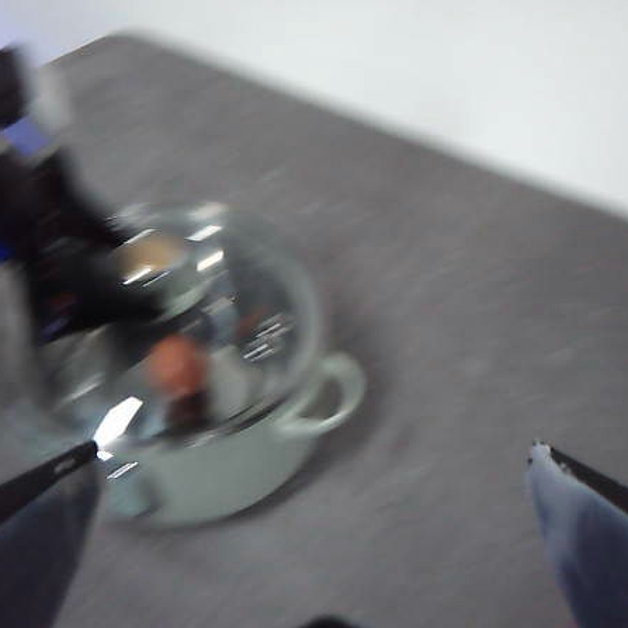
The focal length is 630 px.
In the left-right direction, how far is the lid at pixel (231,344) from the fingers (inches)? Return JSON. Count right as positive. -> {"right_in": -3.1}
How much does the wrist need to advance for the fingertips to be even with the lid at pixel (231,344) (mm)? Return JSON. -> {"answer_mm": 410}
